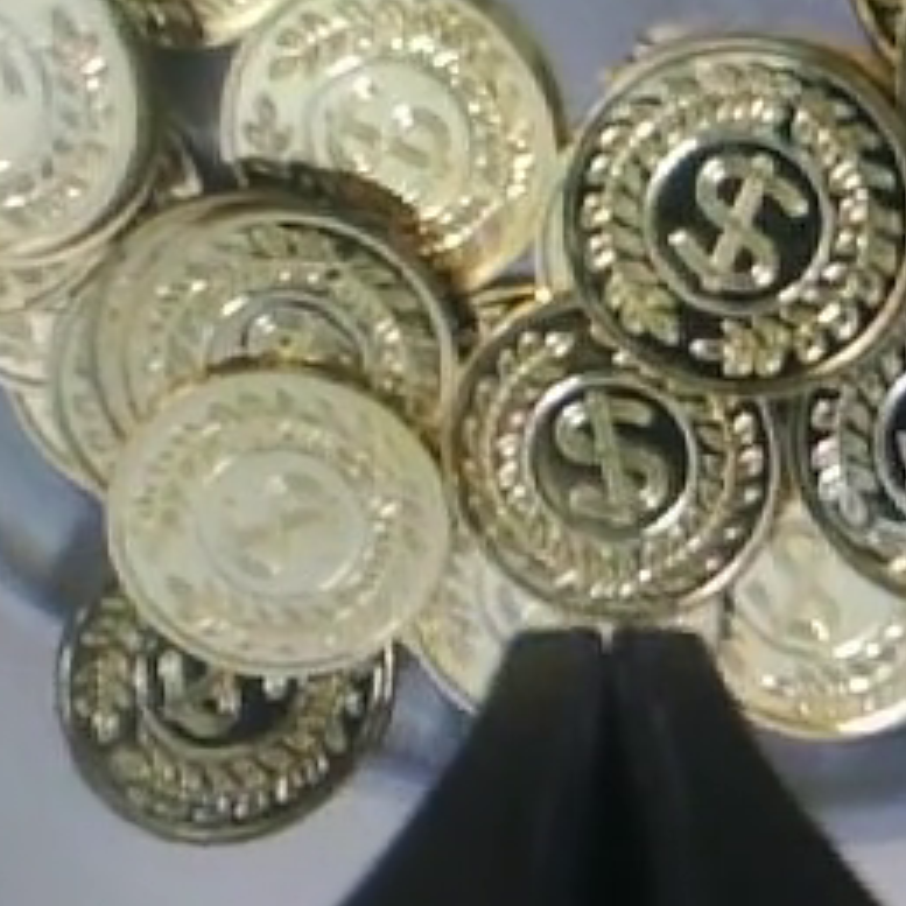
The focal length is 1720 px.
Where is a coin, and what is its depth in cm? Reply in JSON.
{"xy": [274, 498], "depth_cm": 16.6}
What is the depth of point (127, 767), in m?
0.171
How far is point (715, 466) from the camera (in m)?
0.163
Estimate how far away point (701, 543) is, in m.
0.166
